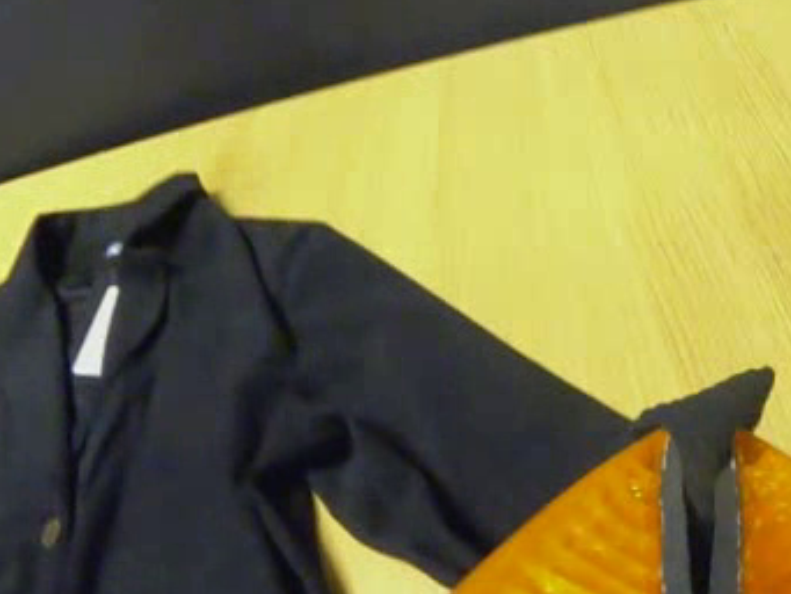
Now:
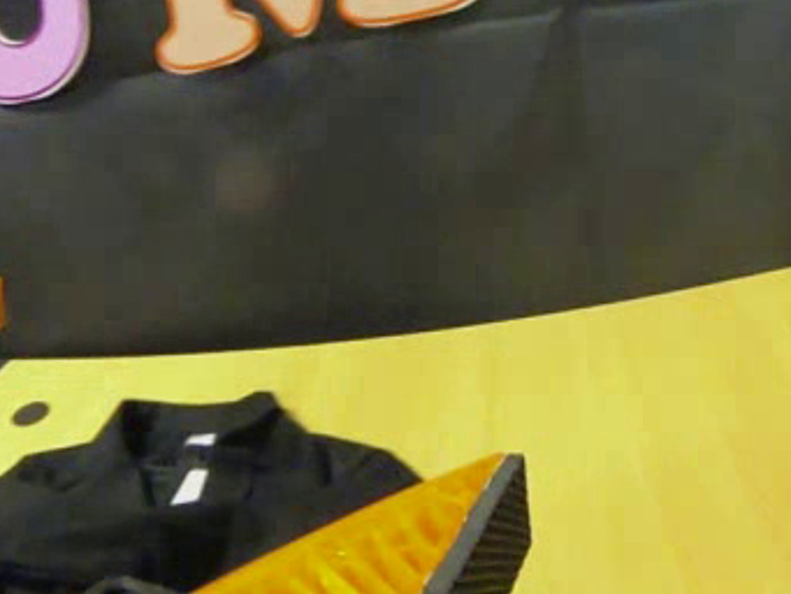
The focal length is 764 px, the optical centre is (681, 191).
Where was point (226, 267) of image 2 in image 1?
[149, 41]
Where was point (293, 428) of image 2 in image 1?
[214, 213]
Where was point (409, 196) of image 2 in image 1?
out of view
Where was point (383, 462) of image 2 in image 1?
[321, 241]
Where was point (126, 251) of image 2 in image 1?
[44, 46]
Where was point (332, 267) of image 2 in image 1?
[265, 21]
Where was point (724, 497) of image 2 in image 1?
[728, 251]
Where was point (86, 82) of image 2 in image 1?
out of view
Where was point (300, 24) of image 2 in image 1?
out of view
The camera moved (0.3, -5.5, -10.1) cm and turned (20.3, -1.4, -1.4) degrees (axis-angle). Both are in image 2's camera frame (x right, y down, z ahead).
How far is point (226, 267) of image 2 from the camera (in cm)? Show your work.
Match in image 1: (149, 41)
Lens distortion: too large to triangulate
Depth ≈ 74.0 cm
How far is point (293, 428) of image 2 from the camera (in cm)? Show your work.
Match in image 1: (214, 213)
Lens distortion: too large to triangulate
Depth ≈ 57.1 cm
